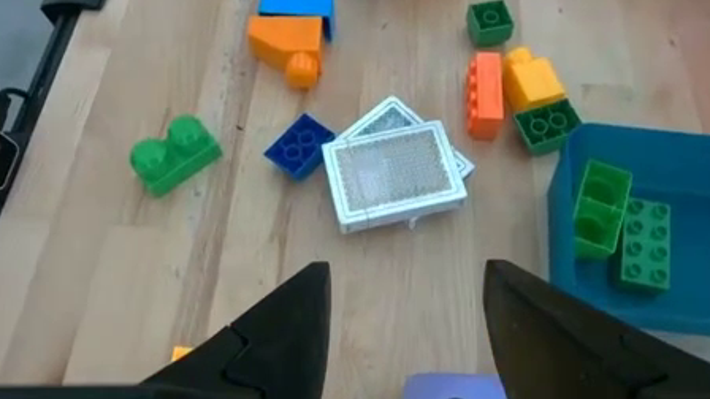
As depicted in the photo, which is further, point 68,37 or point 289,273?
point 68,37

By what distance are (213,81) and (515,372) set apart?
41.2cm

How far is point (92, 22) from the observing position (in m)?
0.481

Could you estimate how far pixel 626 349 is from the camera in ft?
0.215

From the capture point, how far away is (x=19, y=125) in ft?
1.427

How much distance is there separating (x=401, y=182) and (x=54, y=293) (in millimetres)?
266

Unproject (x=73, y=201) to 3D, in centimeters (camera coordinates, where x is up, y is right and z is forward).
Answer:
(-0.2, -22.4, 40.4)

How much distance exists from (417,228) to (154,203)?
0.675 feet

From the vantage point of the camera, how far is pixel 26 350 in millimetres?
356

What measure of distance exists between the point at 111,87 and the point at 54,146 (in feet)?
0.228

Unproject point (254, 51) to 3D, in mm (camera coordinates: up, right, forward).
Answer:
(130, -88, 446)

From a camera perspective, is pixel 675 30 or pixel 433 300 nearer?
pixel 433 300

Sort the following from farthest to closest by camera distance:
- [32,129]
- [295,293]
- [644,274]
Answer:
[32,129] → [644,274] → [295,293]

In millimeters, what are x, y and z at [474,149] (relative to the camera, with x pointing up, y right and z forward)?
(40, 96, 411)

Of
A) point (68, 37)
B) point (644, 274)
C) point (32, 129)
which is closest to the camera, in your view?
point (644, 274)

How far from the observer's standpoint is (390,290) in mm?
365

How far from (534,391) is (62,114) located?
467 millimetres

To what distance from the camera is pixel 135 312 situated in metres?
0.365

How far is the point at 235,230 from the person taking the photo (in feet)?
1.275

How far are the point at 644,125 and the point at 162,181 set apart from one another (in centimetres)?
38.6

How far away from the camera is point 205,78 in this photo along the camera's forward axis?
450 millimetres

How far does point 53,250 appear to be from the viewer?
38.7 centimetres

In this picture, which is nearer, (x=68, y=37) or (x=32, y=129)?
(x=32, y=129)
